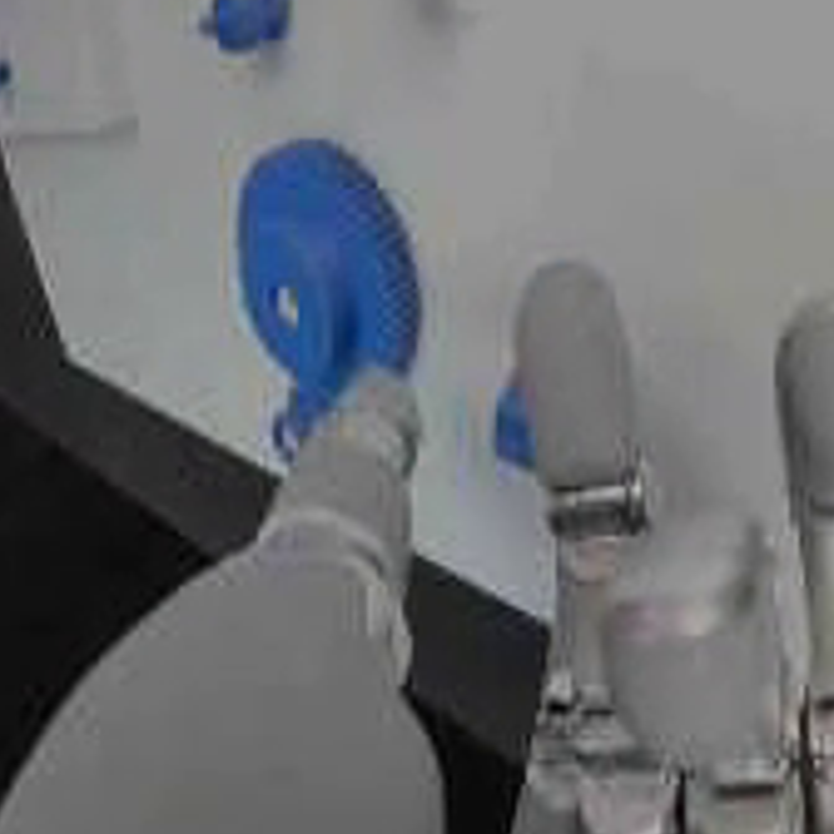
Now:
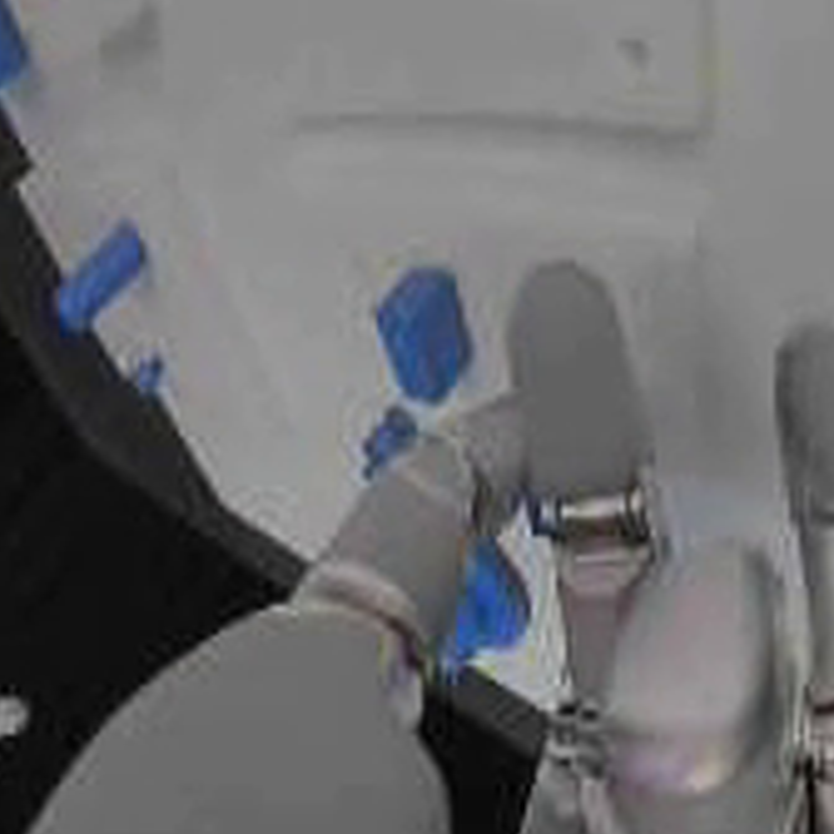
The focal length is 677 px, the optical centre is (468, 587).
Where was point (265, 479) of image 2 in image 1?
[96, 252]
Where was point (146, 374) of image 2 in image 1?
out of view
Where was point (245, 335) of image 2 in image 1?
out of view
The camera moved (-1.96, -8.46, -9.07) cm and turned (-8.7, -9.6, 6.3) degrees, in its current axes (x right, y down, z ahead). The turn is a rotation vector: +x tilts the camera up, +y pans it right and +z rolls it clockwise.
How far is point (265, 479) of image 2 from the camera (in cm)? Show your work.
Match in image 1: (96, 252)
Lens distortion: too large to triangulate
Estimated depth ≈ 32.8 cm
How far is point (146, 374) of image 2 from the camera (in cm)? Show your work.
Match in image 1: out of view, so can't triangulate
Estimated depth ≈ 28.6 cm
